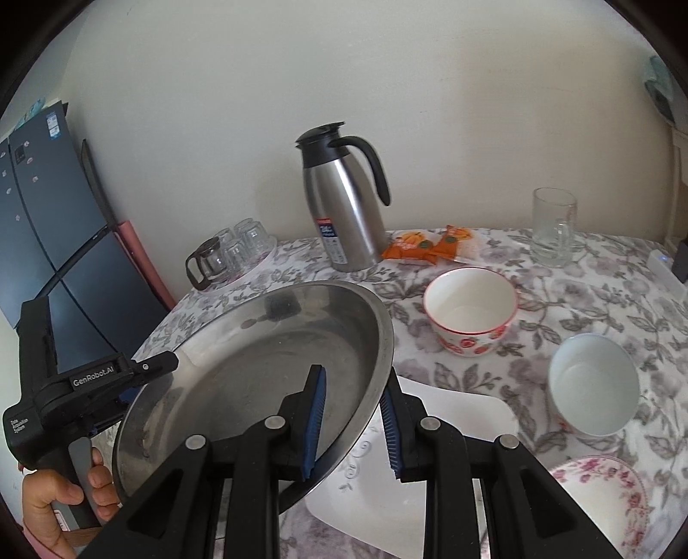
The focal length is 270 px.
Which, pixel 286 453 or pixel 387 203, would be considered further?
pixel 387 203

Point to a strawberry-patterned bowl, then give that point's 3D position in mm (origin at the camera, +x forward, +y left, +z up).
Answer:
(471, 310), at (340, -170, -10)

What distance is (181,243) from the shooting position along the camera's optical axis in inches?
40.24

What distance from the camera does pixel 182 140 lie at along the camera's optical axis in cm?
63.5

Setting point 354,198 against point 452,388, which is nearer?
point 452,388

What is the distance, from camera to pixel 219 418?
0.174 metres

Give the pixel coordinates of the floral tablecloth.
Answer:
[602, 301]

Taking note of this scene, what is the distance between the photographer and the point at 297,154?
57.3 cm

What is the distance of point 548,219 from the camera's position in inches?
12.05

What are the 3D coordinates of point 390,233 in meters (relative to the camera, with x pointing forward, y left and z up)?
(0.586, -0.096, 0.159)

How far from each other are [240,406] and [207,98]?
2.689 ft

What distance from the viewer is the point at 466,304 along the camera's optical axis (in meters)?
0.346

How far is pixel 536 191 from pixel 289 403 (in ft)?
1.499

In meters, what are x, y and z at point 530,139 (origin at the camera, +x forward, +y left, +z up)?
(0.349, -0.355, 0.321)

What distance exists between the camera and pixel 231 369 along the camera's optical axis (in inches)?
8.07

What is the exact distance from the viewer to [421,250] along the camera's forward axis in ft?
1.434

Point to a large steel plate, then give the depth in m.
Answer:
(258, 366), 0.197 m

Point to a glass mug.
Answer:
[553,228]

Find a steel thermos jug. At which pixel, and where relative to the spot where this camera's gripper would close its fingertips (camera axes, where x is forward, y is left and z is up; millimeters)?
(344, 202), offset (304, 8, 210)

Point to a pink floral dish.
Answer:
(602, 499)

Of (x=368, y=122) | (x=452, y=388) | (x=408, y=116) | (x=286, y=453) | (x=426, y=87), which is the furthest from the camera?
(x=368, y=122)

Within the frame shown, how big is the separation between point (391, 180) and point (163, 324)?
2.356ft

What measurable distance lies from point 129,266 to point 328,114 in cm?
138.3
